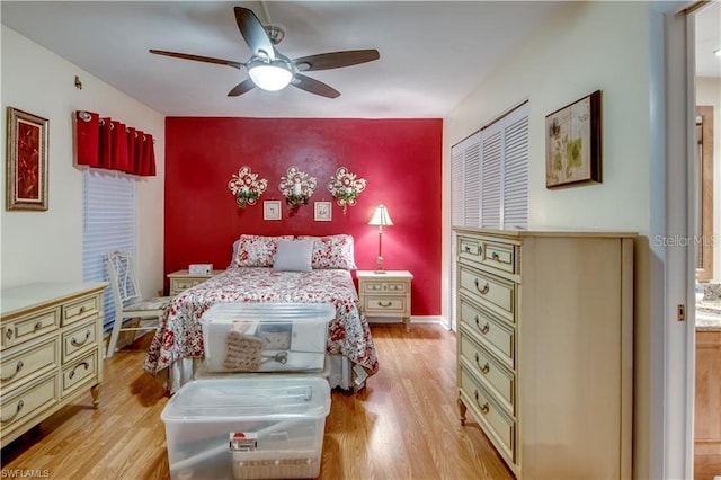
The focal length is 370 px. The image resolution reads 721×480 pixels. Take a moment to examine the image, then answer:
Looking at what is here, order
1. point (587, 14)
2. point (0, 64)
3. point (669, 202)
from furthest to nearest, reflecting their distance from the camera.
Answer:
point (0, 64) > point (587, 14) > point (669, 202)

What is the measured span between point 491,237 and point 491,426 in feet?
3.06

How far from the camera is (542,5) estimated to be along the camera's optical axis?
7.01 ft

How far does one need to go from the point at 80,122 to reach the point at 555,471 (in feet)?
12.8

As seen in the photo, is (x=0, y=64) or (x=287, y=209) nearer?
(x=0, y=64)

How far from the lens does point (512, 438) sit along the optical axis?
164 cm

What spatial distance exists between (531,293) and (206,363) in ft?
6.52

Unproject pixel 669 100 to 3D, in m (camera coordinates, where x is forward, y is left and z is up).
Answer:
(1.47, -1.22, 0.55)

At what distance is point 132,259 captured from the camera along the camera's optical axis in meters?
3.83

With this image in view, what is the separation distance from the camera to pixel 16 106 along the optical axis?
8.13 ft

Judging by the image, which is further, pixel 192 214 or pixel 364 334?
pixel 192 214

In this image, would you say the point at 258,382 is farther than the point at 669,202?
Yes

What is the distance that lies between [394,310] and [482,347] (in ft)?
7.50

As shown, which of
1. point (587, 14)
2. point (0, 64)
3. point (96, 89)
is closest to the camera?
point (587, 14)

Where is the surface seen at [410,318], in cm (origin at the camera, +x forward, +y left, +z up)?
(453, -61, -95)

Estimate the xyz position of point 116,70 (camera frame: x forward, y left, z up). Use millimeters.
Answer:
(3094, 2024, 1407)

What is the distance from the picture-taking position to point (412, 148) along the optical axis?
4566 mm

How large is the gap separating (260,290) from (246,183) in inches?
78.5

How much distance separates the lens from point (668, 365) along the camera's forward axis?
1463 millimetres

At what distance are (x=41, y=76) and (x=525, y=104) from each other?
3460mm

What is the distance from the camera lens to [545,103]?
2330 mm

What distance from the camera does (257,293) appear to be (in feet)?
9.29

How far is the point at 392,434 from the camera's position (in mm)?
2162
